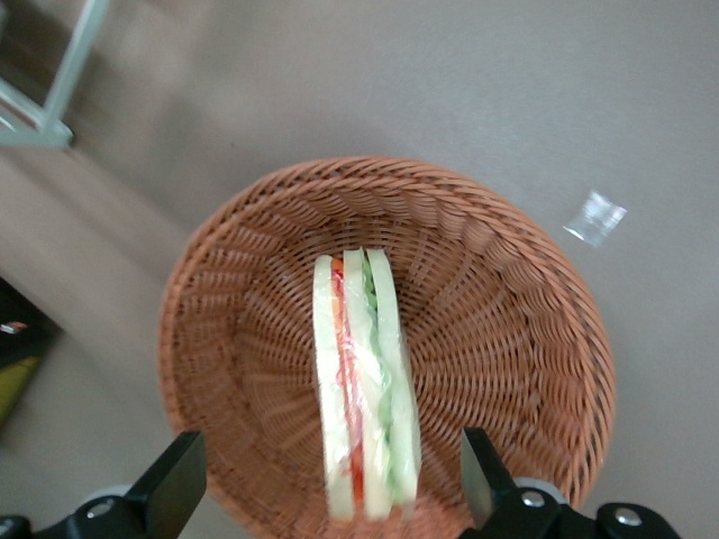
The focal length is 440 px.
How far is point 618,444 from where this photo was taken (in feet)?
1.021

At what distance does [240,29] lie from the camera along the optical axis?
0.987 ft

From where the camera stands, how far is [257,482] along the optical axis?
0.334 meters

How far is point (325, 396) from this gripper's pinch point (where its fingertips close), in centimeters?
7.7

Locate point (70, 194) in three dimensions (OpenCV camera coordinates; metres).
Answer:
(-0.241, -0.067, 0.356)

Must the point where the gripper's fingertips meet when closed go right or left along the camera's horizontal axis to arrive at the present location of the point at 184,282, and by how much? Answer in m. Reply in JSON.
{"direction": "left", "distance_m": 0.105}

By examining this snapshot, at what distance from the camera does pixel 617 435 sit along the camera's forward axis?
0.310 m

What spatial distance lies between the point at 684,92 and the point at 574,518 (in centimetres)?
27.0

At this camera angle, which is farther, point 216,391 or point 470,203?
point 216,391

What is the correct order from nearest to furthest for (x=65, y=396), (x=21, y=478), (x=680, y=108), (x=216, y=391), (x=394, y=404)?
(x=394, y=404), (x=680, y=108), (x=216, y=391), (x=65, y=396), (x=21, y=478)

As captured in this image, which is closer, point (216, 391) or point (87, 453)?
point (216, 391)

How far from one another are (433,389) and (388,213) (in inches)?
5.10

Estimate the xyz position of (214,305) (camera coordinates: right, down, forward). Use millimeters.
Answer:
(-108, 22, 316)

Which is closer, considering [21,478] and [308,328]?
[308,328]

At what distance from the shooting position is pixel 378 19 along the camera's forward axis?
28.3cm

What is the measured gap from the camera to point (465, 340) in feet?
0.984

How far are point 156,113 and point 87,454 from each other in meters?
0.324

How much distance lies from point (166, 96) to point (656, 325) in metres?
0.382

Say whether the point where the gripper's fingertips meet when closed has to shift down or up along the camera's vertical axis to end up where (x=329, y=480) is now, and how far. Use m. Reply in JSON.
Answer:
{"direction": "down", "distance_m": 0.052}

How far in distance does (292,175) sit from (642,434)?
29.8cm

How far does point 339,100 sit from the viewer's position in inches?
11.74

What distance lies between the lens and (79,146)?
34.5 centimetres

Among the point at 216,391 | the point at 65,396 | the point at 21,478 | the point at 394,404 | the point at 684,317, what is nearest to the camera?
the point at 394,404

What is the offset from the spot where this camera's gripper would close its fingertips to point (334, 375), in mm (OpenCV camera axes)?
(-4, 3, 80)

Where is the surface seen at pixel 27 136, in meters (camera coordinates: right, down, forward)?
(-0.244, -0.102, 0.315)

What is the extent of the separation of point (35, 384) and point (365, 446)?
36.2 centimetres

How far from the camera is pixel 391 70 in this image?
288 mm
